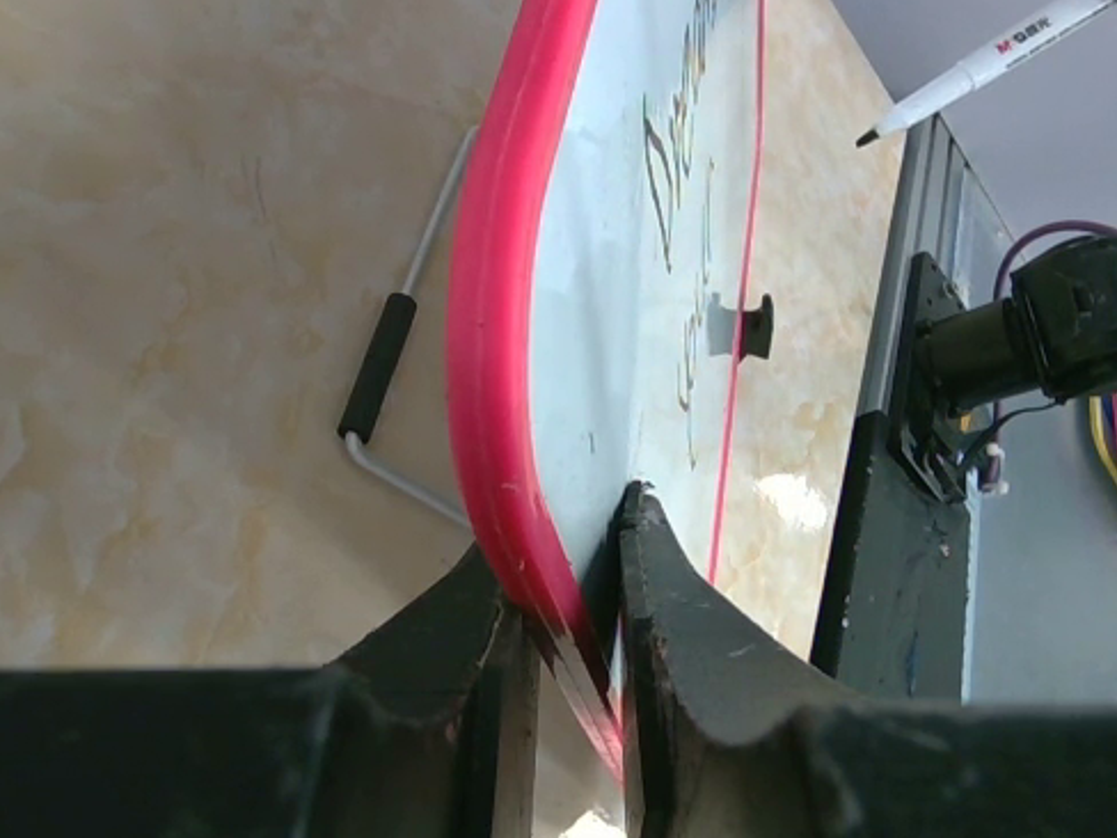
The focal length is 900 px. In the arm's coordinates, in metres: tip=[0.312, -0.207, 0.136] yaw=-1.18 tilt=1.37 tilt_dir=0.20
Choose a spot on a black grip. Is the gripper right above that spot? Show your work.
Black grip: at (383, 356)
Going straight down, the gripper lands at: (265, 619)
Gap right in the image: about 0.024 m
Gap up in the image: about 0.083 m
Image right, in the arm's axes = (cos(yaw), sin(yaw)) = (cos(-1.18), sin(-1.18)) = (0.381, -0.925)
Image up, in the arm's axes = (-sin(yaw), cos(yaw)) = (0.925, 0.381)
Move = gap right * image right + gap up * image up = 0.024 * (0.381, -0.925) + 0.083 * (0.925, 0.381) = (0.086, 0.009) m
New position = tip + move = (0.312, -0.207) + (0.086, 0.009) = (0.398, -0.198) m
Distance to move = sqrt(0.086^2 + 0.009^2) = 0.086 m
Lined up (within 0.02 m)? 0.086 >= 0.02, so no
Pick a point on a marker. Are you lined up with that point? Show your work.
Marker: at (1058, 19)
Going straight down, the gripper lands at: (265, 619)
Gap right in the image: about 0.127 m
Gap up in the image: about 0.159 m
Image right, in the arm's axes = (cos(yaw), sin(yaw)) = (cos(-1.18), sin(-1.18)) = (0.381, -0.925)
Image up, in the arm's axes = (-sin(yaw), cos(yaw)) = (0.925, 0.381)
Move = gap right * image right + gap up * image up = 0.127 * (0.381, -0.925) + 0.159 * (0.925, 0.381) = (0.195, -0.057) m
New position = tip + move = (0.312, -0.207) + (0.195, -0.057) = (0.507, -0.264) m
Distance to move = sqrt(0.195^2 + (-0.057)^2) = 0.203 m
Lined up (within 0.02 m)? 0.203 >= 0.02, so no
